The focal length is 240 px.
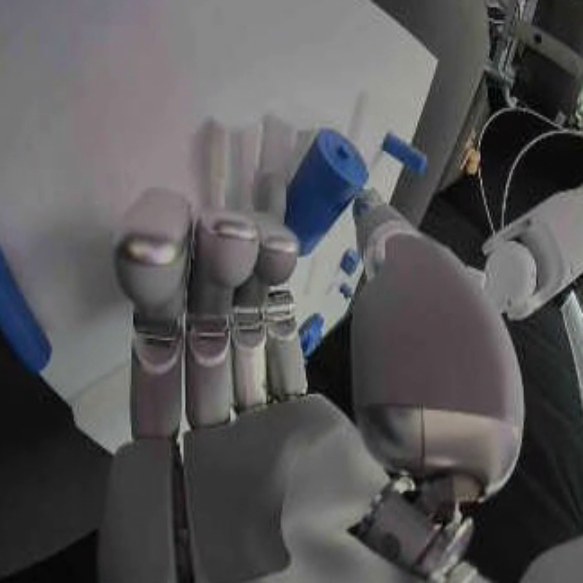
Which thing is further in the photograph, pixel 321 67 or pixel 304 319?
pixel 304 319

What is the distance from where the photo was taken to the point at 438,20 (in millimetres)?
158

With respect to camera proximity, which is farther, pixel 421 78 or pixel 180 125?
pixel 421 78

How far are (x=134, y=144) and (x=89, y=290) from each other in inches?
2.32

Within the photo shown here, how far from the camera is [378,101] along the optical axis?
0.165 metres

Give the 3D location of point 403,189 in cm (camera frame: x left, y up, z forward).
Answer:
(-18.4, 13.1, 35.4)

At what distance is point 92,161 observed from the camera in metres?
0.066

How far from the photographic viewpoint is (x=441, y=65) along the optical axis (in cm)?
21.8

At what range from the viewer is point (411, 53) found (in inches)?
6.20

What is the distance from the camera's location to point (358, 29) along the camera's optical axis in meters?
0.110

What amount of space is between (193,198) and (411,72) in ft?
0.714

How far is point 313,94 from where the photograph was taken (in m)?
0.121

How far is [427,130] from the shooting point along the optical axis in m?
0.295

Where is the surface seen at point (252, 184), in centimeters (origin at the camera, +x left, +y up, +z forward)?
(2.2, 4.8, 13.0)

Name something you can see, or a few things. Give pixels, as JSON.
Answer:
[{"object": "blue cylinder", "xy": [324, 184]}]

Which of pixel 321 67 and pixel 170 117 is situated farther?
pixel 321 67

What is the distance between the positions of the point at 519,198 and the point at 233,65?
3.056m

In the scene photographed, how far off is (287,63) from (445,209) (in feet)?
9.045
